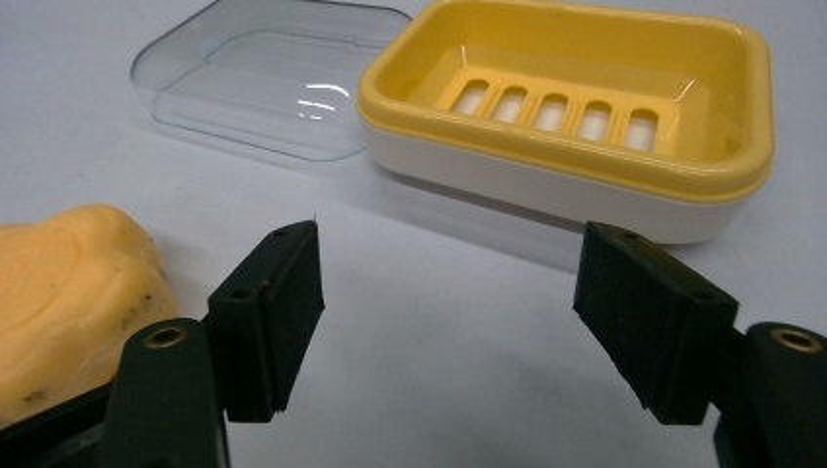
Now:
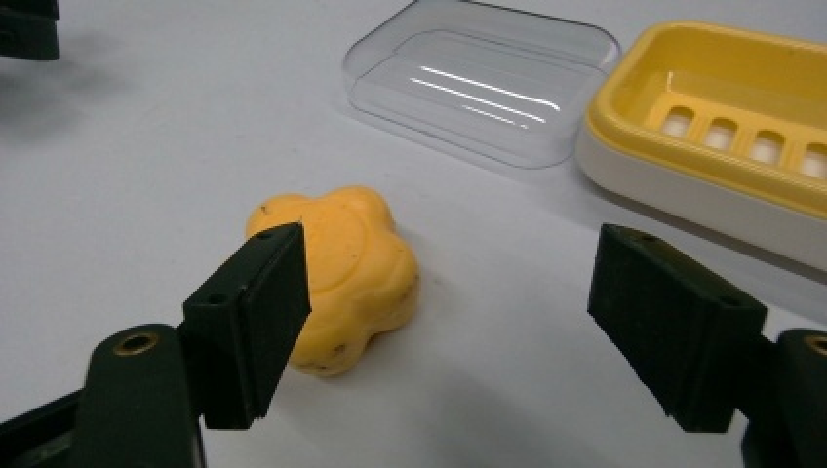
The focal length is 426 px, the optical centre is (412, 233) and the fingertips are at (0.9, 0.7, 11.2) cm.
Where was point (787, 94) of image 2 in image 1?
[565, 57]
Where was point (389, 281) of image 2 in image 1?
[98, 308]
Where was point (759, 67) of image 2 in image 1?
[536, 32]
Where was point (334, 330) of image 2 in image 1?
[20, 376]
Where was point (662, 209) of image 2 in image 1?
[453, 187]
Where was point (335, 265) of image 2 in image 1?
[28, 300]
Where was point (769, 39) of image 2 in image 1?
[536, 4]
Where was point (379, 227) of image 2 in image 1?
[102, 247]
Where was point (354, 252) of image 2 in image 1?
[54, 281]
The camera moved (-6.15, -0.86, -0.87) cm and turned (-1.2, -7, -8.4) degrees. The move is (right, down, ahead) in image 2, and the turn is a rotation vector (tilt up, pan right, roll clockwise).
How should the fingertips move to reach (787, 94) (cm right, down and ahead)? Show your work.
Match in image 1: (565, 57)
Lens distortion: small
Without the rotation = (565, 57) rotated by (1.2, 7, 8.4) degrees = (655, 66)
Parallax in x = 655 - 787 = -132 px
Pixels from centre = 655 - 412 = 243 px
Depth = (focal length * move right - pixels from centre * move ahead) / parallax = (426 * (-6.15) - 243 * (-0.87)) / (-132) = (-2619.9 - (-211.41)) / (-132) = -2408.49 / (-132) = 18.2 cm
Right of the camera ≈ 16.2 cm
Down from the camera ≈ -6.0 cm
From the fingertips = (right, down, depth) - fingertips = (16.2, -6.0, 18.2) - (0.9, 0.7, 11.2) = (15.3, -6.7, 7.0) cm
Would closing now pinch that exact spot? no
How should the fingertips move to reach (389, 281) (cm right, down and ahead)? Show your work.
Match in image 1: (98, 308)
Lens distortion: small
Without the rotation = (98, 308) rotated by (1.2, 7, 8.4) degrees = (166, 254)
Parallax in x = 166 - 389 = -223 px
Pixels from centre = 166 - 412 = -246 px
Depth = (focal length * move right - pixels from centre * move ahead) / parallax = (426 * (-6.15) - (-246) * (-0.87)) / (-223) = (-2619.9 - 214.02) / (-223) = -2833.92 / (-223) = 12.7 cm
Right of the camera = (x - centre x) * depth / focal length = (389 - 412) * 12.7 / 426 = -0.7 cm
Down from the camera = (y - centre y) * depth / focal length = (281 - 233) * 12.7 / 426 = 1.4 cm
From the fingertips = (right, down, depth) - fingertips = (-0.7, 1.4, 12.7) - (0.9, 0.7, 11.2) = (-1.6, 0.7, 1.5) cm
Would closing now pinch that exact spot? maybe
